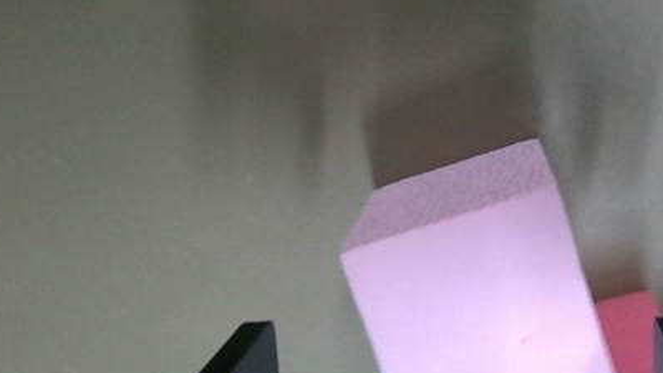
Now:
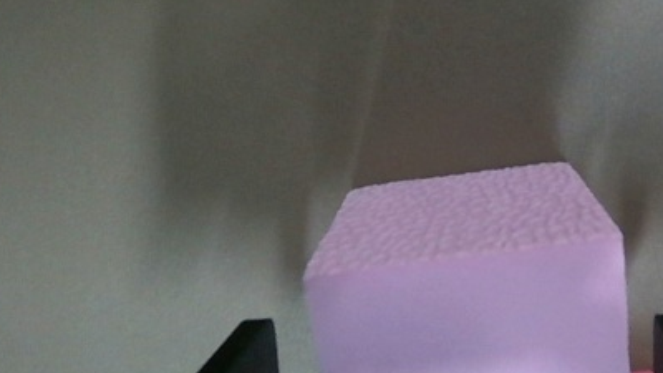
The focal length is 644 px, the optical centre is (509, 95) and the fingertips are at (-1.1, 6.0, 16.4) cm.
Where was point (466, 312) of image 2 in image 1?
[457, 260]
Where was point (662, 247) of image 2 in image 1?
[621, 183]
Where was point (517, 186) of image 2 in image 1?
[495, 164]
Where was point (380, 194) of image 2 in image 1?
[395, 190]
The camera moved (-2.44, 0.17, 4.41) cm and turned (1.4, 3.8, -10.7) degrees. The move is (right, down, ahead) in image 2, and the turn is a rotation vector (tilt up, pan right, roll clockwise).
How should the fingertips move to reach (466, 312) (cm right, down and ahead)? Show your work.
Same point in image 1: (457, 260)
Lens distortion: small
With the camera's turn undone = (457, 260) rotated by (-1.4, -3.8, 10.7) degrees = (382, 262)
Parallax in x = 382 - 466 = -84 px
Pixels from centre = 382 - 509 = -127 px
Depth = (focal length × move right - pixels from centre × move ahead) / parallax = (644 × (-2.44) - (-127) × 4.41) / (-84) = (-1571.36 - (-560.07)) / (-84) = -1011.29 / (-84) = 12.0 cm
Right of the camera = (x - centre x) × depth / focal length = (466 - 509) × 12.0 / 644 = -0.8 cm
Down from the camera = (y - centre y) × depth / focal length = (312 - 95) × 12.0 / 644 = 4.0 cm
Offset = (right, down, depth) - fingertips = (-0.8, 4.0, 12.0) - (-1.1, 6.0, 16.4) = (0.3, -2.0, -4.4) cm
Would the fingertips close on that exact spot? no
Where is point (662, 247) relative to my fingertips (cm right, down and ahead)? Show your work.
Same point in image 1: (621, 183)
Lens distortion: small
With the camera's turn undone = (621, 183) rotated by (-1.4, -3.8, 10.7) degrees = (558, 213)
Parallax in x = 558 - 662 = -104 px
Pixels from centre = 558 - 509 = 49 px
Depth = (focal length × move right - pixels from centre × move ahead) / parallax = (644 × (-2.44) - 49 × 4.41) / (-104) = (-1571.36 - 216.09) / (-104) = -1787.45 / (-104) = 17.2 cm
Right of the camera = (x - centre x) × depth / focal length = (662 - 509) × 17.2 / 644 = 4.1 cm
Down from the camera = (y - centre y) × depth / focal length = (247 - 95) × 17.2 / 644 = 4.1 cm
Offset = (right, down, depth) - fingertips = (4.1, 4.1, 17.2) - (-1.1, 6.0, 16.4) = (5.2, -1.9, 0.8) cm
Would the fingertips close on that exact spot? no
